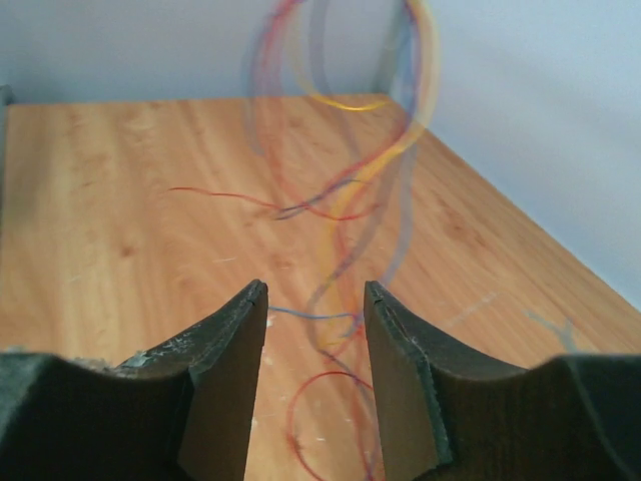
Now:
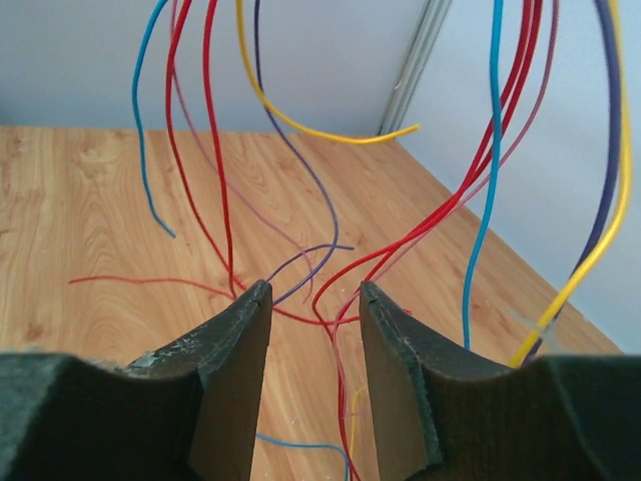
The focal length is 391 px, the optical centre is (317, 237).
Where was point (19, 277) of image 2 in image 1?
[106, 215]
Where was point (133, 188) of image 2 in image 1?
[174, 148]
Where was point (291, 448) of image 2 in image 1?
[317, 319]
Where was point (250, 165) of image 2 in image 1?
[265, 125]
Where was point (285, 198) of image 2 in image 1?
[297, 151]
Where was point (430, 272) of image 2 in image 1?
[419, 203]
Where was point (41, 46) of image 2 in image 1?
[85, 33]
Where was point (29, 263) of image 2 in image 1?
[110, 205]
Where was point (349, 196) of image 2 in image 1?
[350, 147]
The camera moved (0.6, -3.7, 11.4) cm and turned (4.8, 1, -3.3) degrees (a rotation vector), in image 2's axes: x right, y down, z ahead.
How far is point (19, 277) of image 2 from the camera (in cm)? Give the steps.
Match in image 1: (106, 215)
Lens distortion: small
Corrected for the turn = (106, 215) rotated by (-4.8, -1, 3.3) degrees = (98, 235)
Shift in x = 98 - 19 = 79 px
Pixels from centre = 98 - 317 = -219 px
Depth = (focal length · move right - pixels from centre · move ahead) / shift = (391 · 0.6 - (-219) · 11.4) / 79 = (234.6 - (-2496.6)) / 79 = 2731.2 / 79 = 34.6 cm
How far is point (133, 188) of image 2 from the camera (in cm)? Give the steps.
Match in image 1: (174, 148)
Lens distortion: small
Corrected for the turn = (174, 148) rotated by (-4.8, -1, 3.3) degrees = (173, 173)
Shift in x = 173 - 133 = 40 px
Pixels from centre = 173 - 317 = -144 px
Depth = (focal length · move right - pixels from centre · move ahead) / shift = (391 · 0.6 - (-144) · 11.4) / 40 = (234.6 - (-1641.6)) / 40 = 1876.2 / 40 = 46.9 cm
